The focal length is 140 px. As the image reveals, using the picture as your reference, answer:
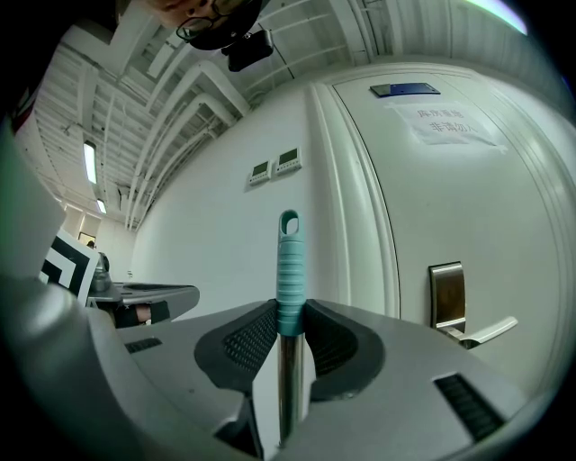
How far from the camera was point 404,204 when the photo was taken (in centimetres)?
22.6

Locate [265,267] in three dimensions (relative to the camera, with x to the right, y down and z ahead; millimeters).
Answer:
(-61, 94, 330)

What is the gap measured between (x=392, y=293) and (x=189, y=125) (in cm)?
215.6

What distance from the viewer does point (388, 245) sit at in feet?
0.721

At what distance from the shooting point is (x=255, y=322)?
69 millimetres

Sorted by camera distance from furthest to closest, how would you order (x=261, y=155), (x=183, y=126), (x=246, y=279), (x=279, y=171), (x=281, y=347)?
(x=183, y=126) → (x=261, y=155) → (x=279, y=171) → (x=246, y=279) → (x=281, y=347)

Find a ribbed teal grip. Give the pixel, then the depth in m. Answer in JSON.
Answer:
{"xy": [289, 269], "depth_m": 0.099}

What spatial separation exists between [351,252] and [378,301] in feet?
0.324

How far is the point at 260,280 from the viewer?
1.065 feet

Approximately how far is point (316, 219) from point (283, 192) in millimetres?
137

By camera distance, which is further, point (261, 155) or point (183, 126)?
point (183, 126)

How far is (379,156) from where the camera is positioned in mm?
281

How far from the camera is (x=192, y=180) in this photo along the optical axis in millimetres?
913

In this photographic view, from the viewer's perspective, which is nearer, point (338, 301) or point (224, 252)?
point (338, 301)

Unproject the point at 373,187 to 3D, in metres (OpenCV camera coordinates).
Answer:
(0.184, -0.094, 0.265)

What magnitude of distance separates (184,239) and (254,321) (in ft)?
2.573

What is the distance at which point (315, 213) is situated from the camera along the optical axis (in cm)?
31.4

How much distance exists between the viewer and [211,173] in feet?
2.371
